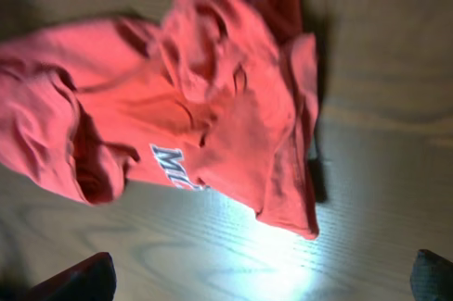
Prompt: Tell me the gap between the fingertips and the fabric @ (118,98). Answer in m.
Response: approximately 0.29 m

